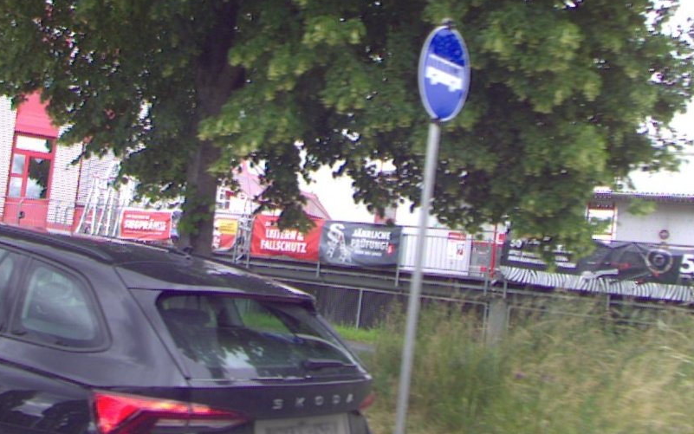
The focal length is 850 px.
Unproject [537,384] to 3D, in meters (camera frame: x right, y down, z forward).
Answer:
(1.47, 1.26, 6.77)

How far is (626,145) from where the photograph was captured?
7.25m

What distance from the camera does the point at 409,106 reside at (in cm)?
639

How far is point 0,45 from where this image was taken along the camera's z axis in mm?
10571

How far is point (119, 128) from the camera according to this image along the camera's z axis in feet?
30.2

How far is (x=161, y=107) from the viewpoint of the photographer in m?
9.51

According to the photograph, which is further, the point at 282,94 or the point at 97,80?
the point at 97,80

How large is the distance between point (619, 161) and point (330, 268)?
12552 millimetres

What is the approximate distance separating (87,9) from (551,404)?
4.67 m

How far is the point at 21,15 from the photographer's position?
31.5 ft

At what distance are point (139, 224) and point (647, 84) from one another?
17.4 meters

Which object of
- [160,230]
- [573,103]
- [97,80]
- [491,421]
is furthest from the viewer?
[160,230]

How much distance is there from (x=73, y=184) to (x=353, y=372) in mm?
24799

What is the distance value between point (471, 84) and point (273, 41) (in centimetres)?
172

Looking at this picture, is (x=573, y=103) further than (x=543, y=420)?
Yes

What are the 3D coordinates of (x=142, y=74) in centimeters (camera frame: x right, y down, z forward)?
(-214, -143, 883)

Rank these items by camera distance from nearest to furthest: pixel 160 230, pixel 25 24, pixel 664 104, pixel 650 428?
1. pixel 650 428
2. pixel 664 104
3. pixel 25 24
4. pixel 160 230

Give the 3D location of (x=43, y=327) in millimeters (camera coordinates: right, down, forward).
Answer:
(-1212, 426, 3320)

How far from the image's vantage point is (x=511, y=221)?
714 cm

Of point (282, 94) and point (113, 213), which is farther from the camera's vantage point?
point (113, 213)

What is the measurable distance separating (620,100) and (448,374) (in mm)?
2603

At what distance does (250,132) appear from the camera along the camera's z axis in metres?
6.35

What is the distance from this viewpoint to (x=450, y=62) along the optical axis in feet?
18.9
